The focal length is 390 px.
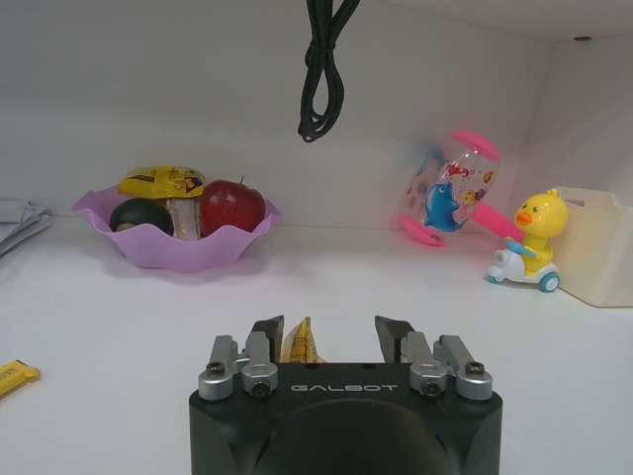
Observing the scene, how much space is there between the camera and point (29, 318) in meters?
0.293

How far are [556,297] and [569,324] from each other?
0.070 m

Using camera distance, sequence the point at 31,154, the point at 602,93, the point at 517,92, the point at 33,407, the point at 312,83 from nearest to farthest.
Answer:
the point at 33,407 → the point at 312,83 → the point at 31,154 → the point at 602,93 → the point at 517,92

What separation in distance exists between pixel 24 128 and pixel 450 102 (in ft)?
1.899

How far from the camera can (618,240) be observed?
42.0cm

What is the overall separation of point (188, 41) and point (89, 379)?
0.406m

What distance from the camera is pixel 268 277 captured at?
16.26 inches

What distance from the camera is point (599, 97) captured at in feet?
1.751

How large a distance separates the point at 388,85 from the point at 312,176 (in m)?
0.170

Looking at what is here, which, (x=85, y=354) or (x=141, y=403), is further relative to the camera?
(x=85, y=354)

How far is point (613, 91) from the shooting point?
0.516 m

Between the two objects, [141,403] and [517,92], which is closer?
[141,403]

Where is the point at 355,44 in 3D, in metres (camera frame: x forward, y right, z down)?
(0.524, 0.060, -0.266)

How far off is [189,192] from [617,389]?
0.437m

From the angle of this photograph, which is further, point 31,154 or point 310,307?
point 31,154

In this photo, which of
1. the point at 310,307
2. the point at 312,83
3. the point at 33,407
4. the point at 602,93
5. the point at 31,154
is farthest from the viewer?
the point at 602,93

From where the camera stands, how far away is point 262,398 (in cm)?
12.4

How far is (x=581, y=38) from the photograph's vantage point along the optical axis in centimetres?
55.5

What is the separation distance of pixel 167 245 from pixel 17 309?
0.123 metres

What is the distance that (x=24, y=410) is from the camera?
0.216 metres

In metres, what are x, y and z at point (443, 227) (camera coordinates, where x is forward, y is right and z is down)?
(0.556, 0.190, -0.018)

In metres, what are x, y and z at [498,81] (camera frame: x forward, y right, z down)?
(0.599, 0.292, -0.247)

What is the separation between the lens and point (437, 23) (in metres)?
0.541
